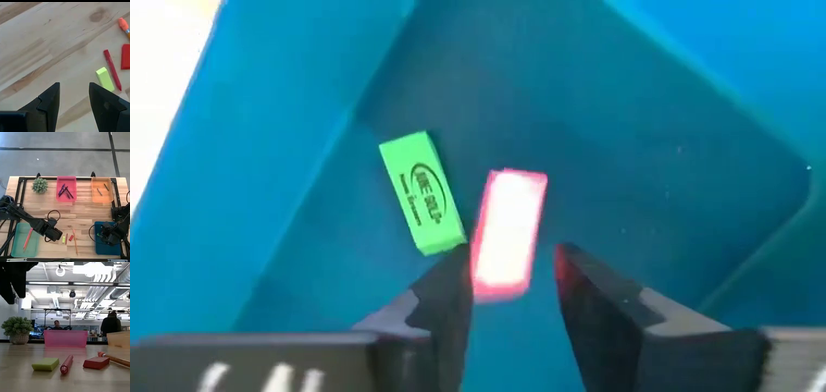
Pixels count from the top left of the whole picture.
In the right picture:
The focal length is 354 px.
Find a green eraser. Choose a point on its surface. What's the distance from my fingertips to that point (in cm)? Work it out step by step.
Where the fingertips would meet: at (518, 257), depth: about 10.9 cm
Green eraser: at (420, 195), depth: about 13.9 cm
Ahead = object depth - fingertip depth = 13.9 - 10.9 = 3.0 cm
Right of the fingertips: about -3.5 cm
Down from the fingertips: about -1.9 cm
Total distance = sqrt(ahead^2 + right^2 + down^2) = sqrt(3.0^2 + (-3.5)^2 + (-1.9)^2) = 5.0 cm
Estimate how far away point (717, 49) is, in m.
0.120
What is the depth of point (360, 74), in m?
0.130
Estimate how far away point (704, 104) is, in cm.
13.1
